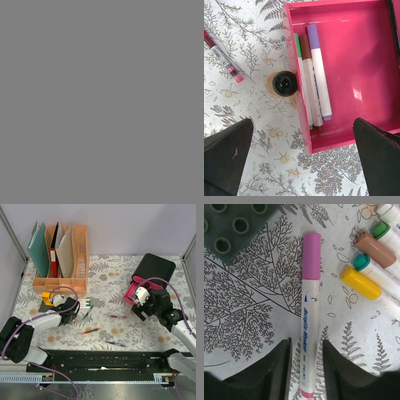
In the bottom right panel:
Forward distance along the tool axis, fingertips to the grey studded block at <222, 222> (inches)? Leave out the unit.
1.4
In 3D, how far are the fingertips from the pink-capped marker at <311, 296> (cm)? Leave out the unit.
3.5
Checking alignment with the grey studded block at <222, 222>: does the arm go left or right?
left
